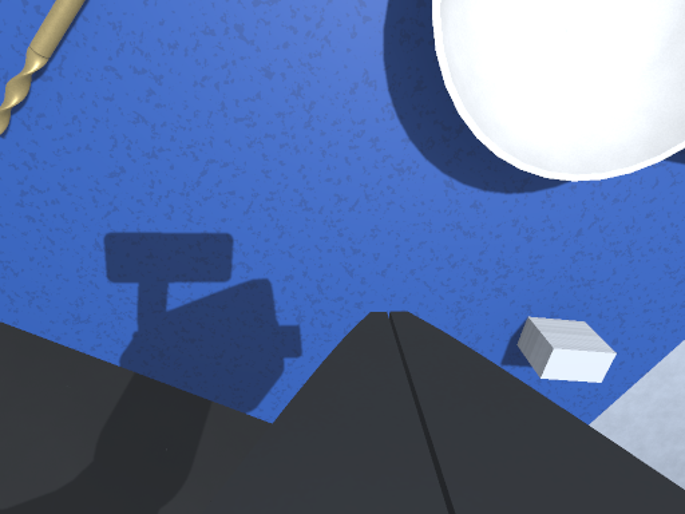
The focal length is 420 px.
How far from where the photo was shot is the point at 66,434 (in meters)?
0.26

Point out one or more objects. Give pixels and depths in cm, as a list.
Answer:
- block [565,350]: 23.5 cm

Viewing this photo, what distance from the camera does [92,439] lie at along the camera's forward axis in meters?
0.26

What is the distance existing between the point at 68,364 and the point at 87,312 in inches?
3.26

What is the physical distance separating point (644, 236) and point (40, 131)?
0.32m

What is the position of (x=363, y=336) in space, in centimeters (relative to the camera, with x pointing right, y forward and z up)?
(0.4, 7.6, -1.4)

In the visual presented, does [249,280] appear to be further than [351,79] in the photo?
Yes

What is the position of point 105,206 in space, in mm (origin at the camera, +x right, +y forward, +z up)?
(-122, 215, 26)

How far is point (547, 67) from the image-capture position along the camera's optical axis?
0.20 m

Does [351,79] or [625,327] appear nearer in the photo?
[351,79]

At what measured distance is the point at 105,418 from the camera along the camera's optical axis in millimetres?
278

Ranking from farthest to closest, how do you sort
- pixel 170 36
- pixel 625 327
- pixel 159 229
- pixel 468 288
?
pixel 625 327 → pixel 468 288 → pixel 159 229 → pixel 170 36

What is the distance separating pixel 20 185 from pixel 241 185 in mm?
108

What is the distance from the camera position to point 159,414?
0.30 metres

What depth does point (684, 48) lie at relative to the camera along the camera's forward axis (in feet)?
0.61

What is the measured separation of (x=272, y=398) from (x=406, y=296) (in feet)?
0.37

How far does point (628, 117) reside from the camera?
19.5 cm

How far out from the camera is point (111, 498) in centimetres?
24.2
